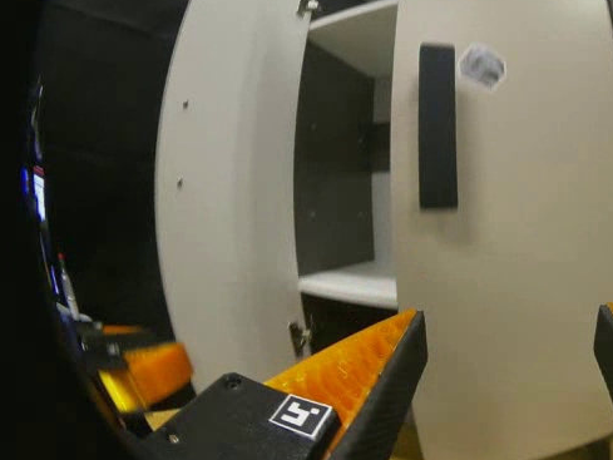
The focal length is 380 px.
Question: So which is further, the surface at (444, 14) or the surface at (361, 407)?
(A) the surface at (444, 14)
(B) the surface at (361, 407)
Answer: A

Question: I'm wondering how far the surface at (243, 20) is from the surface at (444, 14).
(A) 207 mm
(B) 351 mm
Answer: B

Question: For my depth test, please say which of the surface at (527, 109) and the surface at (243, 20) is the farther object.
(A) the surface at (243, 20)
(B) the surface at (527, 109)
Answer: A

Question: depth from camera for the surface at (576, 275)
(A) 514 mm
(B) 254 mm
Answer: B

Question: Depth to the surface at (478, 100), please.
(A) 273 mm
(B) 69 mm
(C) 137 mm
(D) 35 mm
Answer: A

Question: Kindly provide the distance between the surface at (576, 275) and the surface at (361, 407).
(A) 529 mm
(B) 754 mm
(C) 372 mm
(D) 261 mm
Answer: D

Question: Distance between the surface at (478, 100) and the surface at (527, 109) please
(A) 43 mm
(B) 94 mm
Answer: A

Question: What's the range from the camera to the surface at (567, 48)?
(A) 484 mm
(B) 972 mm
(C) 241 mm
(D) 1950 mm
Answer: C

